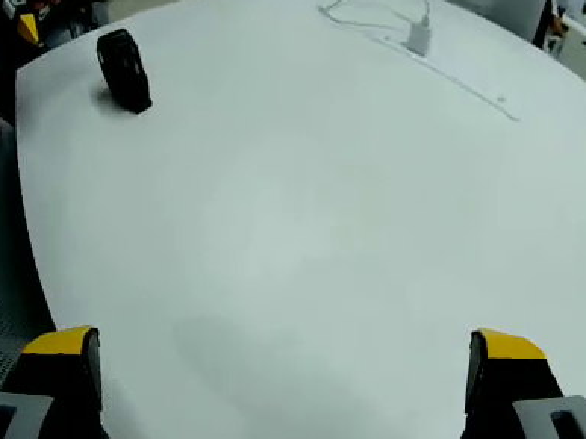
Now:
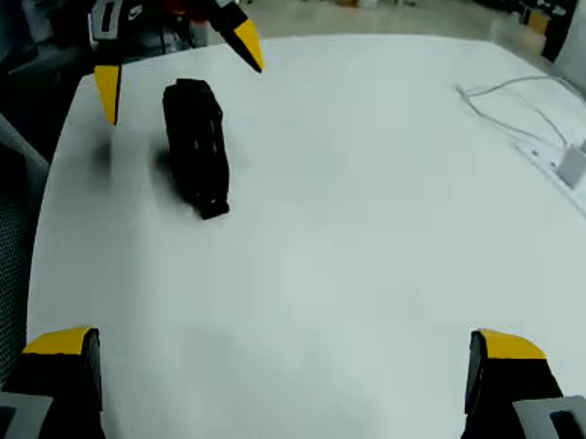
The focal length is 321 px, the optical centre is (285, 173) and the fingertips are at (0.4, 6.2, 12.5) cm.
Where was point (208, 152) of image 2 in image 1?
[131, 69]
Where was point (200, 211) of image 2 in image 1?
[134, 110]
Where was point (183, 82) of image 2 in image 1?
[108, 35]
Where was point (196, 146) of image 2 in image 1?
[125, 63]
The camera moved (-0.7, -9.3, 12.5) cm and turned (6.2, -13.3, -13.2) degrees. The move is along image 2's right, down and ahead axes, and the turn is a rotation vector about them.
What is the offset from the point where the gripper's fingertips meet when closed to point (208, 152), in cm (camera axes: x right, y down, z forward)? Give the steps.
In image 1: (131, 69)
Lens distortion: too large to triangulate
Depth ≈ 24.1 cm
Right of the camera ≈ -5.9 cm
Down from the camera ≈ -1.7 cm
From the fingertips = (right, down, depth) - fingertips = (-5.9, -1.7, 24.1) - (0.4, 6.2, 12.5) = (-6.3, -7.9, 11.6) cm
If I closed now, would that point be between the fingertips? no
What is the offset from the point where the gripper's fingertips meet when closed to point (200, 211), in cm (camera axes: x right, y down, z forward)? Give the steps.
In image 1: (134, 110)
Lens distortion: too large to triangulate
Depth ≈ 25.1 cm
Right of the camera ≈ -6.8 cm
Down from the camera ≈ 3.0 cm
From the fingertips = (right, down, depth) - fingertips = (-6.8, 3.0, 25.1) - (0.4, 6.2, 12.5) = (-7.2, -3.2, 12.6) cm
If I closed now, would that point be between the fingertips? no
